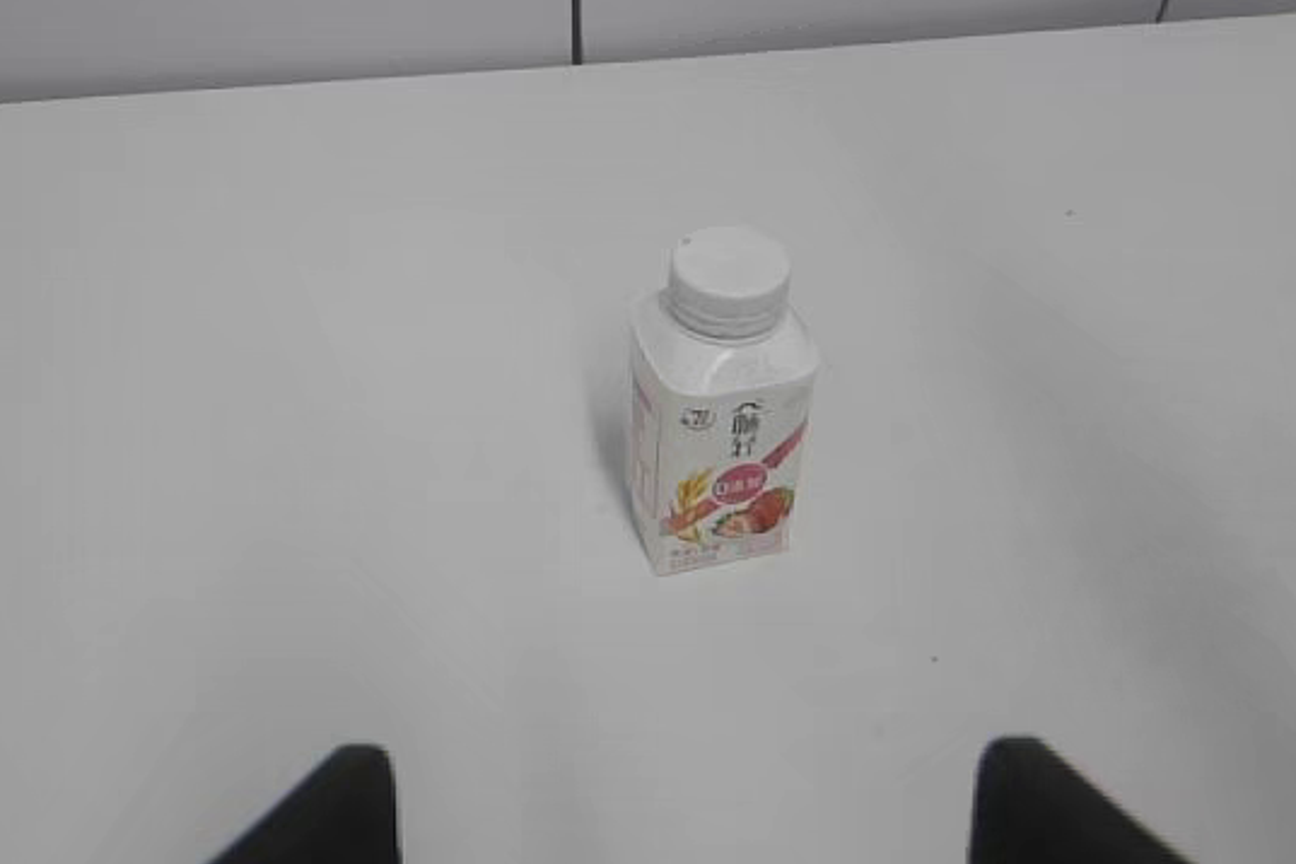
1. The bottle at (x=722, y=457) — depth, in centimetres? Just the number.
36.5
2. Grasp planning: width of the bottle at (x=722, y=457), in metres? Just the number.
0.057
